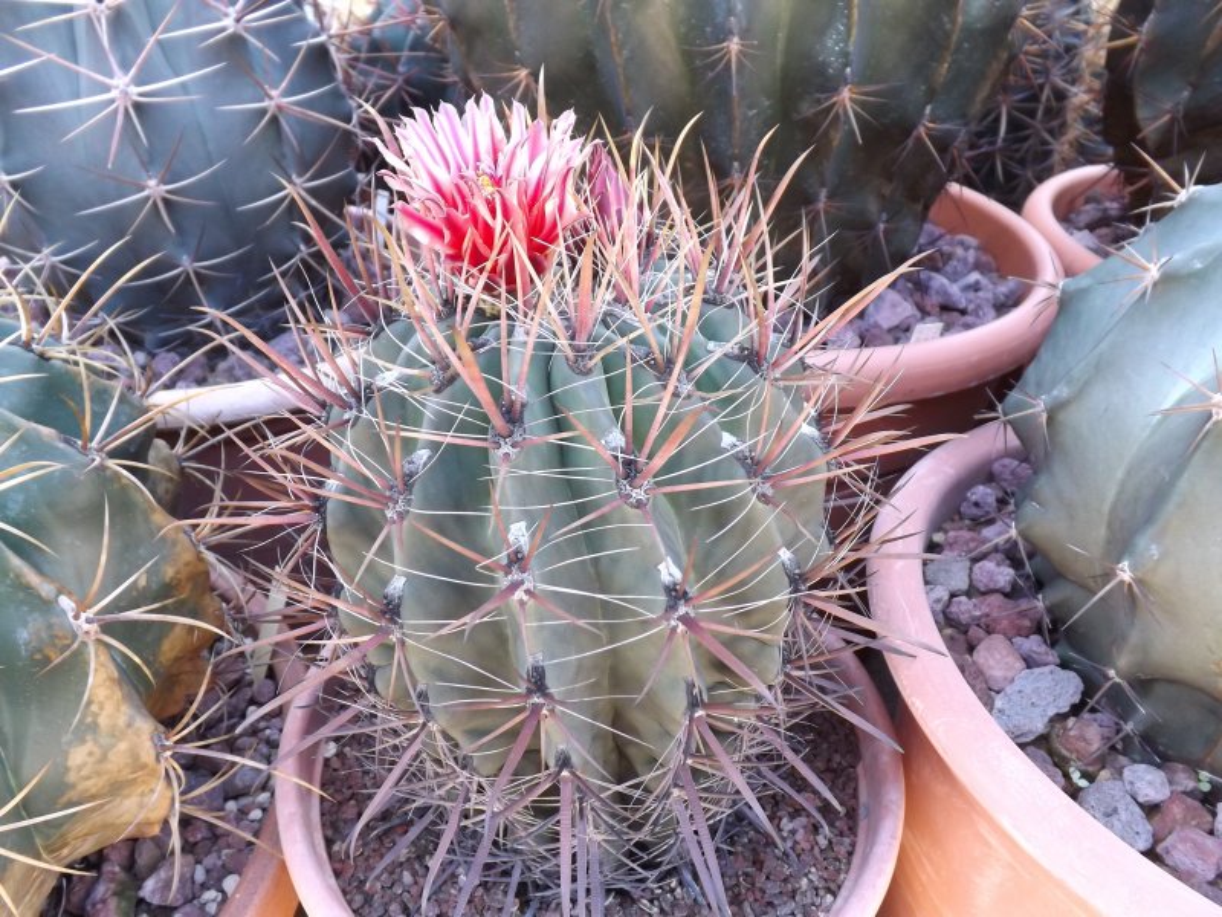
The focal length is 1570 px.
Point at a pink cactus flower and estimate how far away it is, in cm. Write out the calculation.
Location: (486, 188)
Edge pixels: (384, 132), (564, 233)
Size in pixels = sqrt((564 - 384)**2 + (233 - 132)**2) = 206 px
Real size ~ 5.6 cm
Depth = focal length * real size / size in pixels = 1570 * 5.6 / 206 = 42.7 cm
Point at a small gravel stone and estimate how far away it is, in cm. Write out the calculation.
Location: (1036, 700)
Edge pixels: (998, 725), (1076, 673)
Size in pixels = sqrt((1076 - 998)**2 + (725 - 673)**2) = 94 px
Real size ~ 3.0 cm
Depth = focal length * real size / size in pixels = 1570 * 3.0 / 94 = 50.1 cm
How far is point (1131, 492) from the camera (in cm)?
47.9
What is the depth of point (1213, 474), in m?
0.454
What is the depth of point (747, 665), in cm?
44.0
